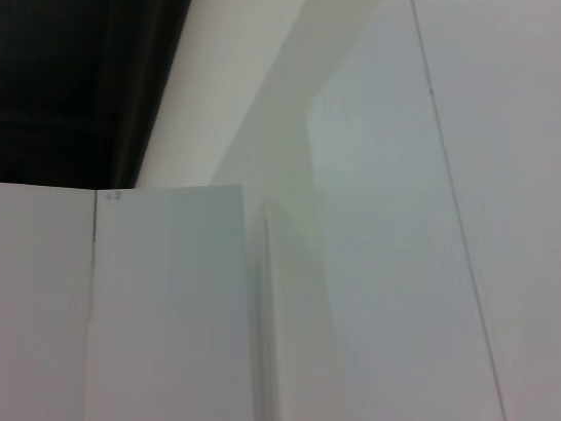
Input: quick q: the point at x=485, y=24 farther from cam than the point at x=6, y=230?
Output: No
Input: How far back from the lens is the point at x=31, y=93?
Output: 4.01 metres
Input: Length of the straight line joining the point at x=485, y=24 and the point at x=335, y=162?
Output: 0.39 metres
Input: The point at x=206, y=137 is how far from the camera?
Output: 2.01 metres
